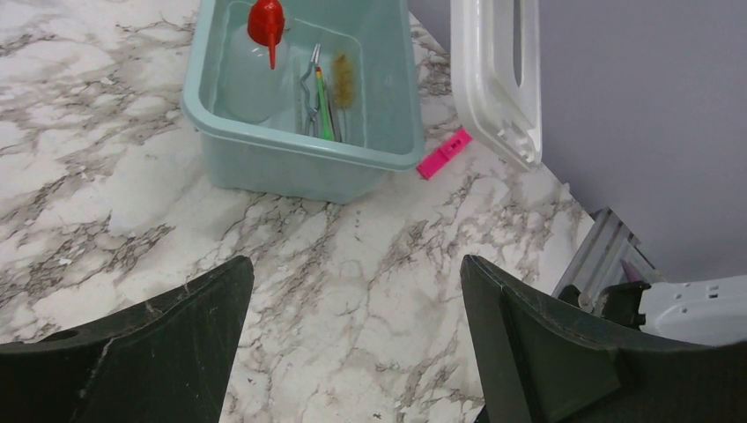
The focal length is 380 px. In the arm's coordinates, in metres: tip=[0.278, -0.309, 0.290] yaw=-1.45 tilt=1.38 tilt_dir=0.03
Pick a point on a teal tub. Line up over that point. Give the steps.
Teal tub: at (262, 159)
Going straight down, the gripper lands at: (254, 358)
Offset right in the image ≈ -0.029 m (measured in the arm's xy plane; from this camera angle, the point appears right of the landing spot)
Offset up in the image ≈ 0.157 m
Image right, in the arm's axes = (cos(yaw), sin(yaw)) = (cos(-1.45), sin(-1.45)) = (0.121, -0.993)
Image up, in the arm's axes = (-sin(yaw), cos(yaw)) = (0.993, 0.121)
Move = offset right * image right + offset up * image up = -0.029 * (0.121, -0.993) + 0.157 * (0.993, 0.121) = (0.152, 0.048) m
Goal = tip + move = (0.278, -0.309) + (0.152, 0.048) = (0.430, -0.261) m
Length of the move = sqrt(0.152^2 + 0.048^2) = 0.159 m
Lined up before the move (within 0.02 m)? 0.159 >= 0.02, so no
